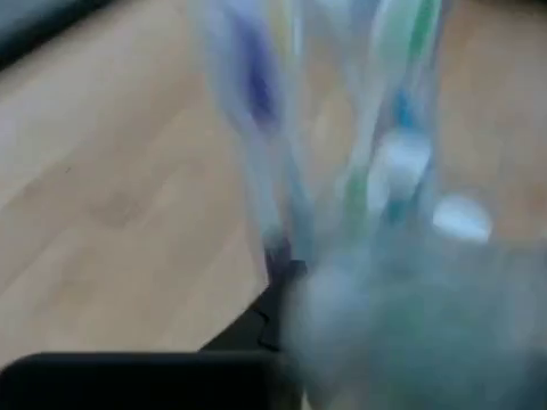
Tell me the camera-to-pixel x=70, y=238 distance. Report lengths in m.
Somewhere near 0.237 meters.

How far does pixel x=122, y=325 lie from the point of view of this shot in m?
Depth: 0.208 meters.

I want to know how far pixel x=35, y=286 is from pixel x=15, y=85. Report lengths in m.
It comes to 0.192 meters.

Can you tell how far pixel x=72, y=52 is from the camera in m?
It's about 0.340 meters away.

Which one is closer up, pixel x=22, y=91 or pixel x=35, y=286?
I'd say pixel x=35, y=286.

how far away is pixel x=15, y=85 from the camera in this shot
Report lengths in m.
It's about 0.313 meters away.

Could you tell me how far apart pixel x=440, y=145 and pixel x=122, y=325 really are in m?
Around 0.262 meters.

